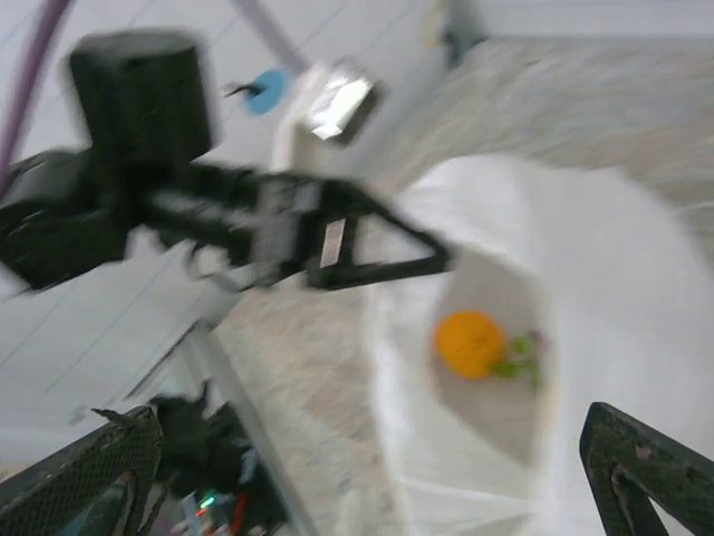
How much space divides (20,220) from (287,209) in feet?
0.480

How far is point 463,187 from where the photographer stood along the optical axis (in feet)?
0.802

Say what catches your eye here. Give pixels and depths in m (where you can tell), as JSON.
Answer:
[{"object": "bag", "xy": [625, 290]}, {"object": "orange fruit", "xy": [471, 343], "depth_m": 0.415}]

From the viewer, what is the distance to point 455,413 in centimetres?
43.5

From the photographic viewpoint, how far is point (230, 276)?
778mm

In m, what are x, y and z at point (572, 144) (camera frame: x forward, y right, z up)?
(0.541, 0.264, 0.155)

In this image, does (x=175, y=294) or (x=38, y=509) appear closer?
(x=38, y=509)

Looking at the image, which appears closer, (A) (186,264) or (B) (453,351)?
(B) (453,351)

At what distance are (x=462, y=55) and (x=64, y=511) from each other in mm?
931

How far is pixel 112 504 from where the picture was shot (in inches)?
3.23

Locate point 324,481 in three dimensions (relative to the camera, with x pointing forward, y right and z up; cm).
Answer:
(47.2, -4.0, -23.1)

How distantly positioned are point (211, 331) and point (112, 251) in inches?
20.50

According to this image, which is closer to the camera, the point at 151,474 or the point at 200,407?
the point at 151,474

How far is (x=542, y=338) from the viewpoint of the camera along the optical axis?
0.428 metres

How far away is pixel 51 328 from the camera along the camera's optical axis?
649mm

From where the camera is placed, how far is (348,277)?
258 mm

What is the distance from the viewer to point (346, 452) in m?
0.477

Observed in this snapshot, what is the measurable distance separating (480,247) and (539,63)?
56.3 cm
